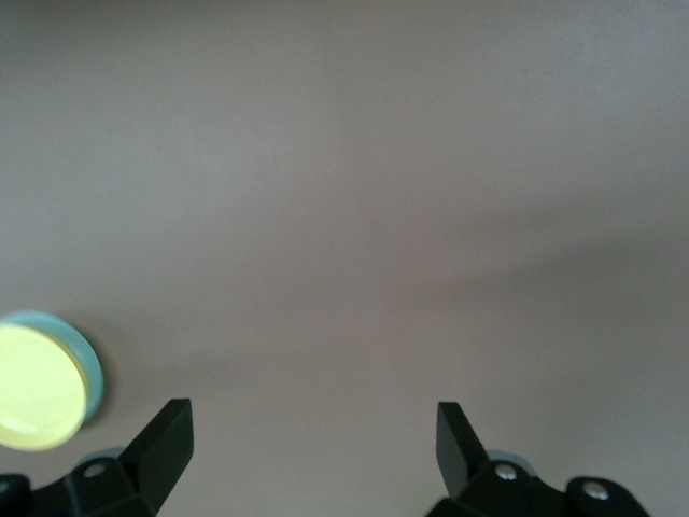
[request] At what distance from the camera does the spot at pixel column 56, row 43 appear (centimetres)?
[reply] 51.1 cm
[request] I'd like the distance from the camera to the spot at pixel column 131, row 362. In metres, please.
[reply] 0.592 m
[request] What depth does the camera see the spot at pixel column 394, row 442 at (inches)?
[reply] 23.3 in
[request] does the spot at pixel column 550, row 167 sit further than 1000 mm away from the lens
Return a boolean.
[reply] False
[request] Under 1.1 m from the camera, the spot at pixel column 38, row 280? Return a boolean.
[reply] True
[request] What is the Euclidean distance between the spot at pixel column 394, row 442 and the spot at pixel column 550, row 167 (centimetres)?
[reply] 42.4 cm
